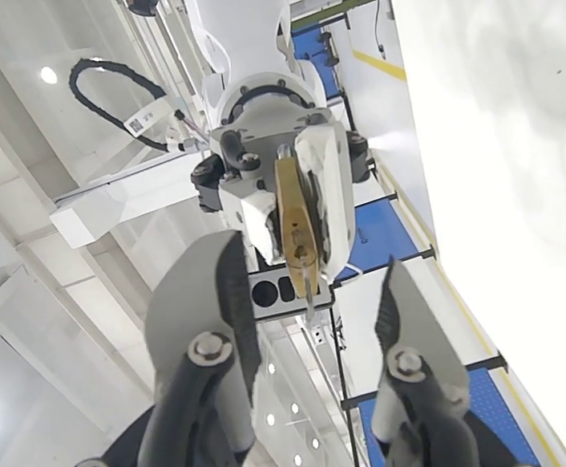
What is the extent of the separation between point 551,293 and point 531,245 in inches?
1.99

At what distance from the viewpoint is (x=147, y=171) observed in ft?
12.657

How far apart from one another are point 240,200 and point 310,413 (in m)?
5.396

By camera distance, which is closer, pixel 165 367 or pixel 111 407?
pixel 165 367

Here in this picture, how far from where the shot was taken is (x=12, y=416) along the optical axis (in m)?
2.736

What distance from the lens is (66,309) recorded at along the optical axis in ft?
11.822

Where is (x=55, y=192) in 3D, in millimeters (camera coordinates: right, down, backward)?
(-2129, -376, -3777)

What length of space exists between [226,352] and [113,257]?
175.53 inches

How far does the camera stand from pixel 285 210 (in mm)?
136

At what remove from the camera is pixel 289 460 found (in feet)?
16.576

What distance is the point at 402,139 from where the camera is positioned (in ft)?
12.039

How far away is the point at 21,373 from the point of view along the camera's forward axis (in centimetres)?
292.0

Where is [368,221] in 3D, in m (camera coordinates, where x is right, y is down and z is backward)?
(0.999, -0.146, -4.476)

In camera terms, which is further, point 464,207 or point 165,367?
point 464,207

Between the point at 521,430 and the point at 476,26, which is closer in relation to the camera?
the point at 476,26

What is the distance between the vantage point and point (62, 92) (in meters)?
4.086

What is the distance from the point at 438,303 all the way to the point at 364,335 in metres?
0.687
